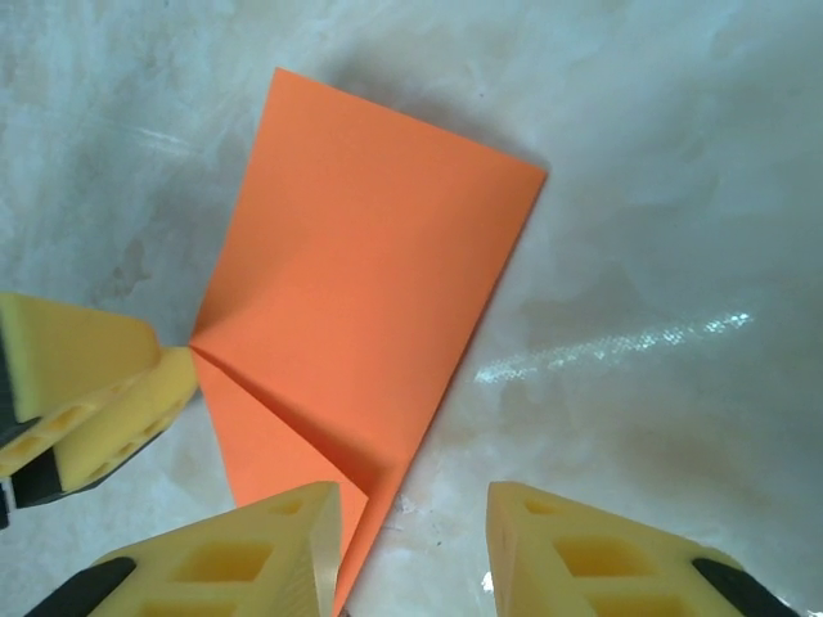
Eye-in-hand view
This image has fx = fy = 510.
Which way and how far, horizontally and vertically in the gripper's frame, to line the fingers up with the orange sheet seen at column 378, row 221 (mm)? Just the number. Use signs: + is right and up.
-10, 33
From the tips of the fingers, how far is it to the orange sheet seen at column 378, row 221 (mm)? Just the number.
80
